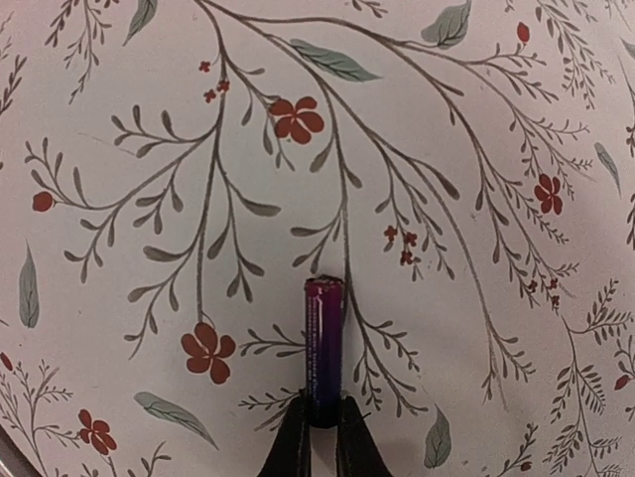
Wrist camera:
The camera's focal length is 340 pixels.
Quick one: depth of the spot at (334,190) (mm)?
About 94 mm
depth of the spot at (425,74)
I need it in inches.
About 3.7 in
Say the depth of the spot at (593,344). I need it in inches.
About 4.0 in
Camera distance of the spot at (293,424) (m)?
About 0.076 m
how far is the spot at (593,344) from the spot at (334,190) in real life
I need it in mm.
About 121 mm
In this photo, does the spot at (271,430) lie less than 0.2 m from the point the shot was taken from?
Yes
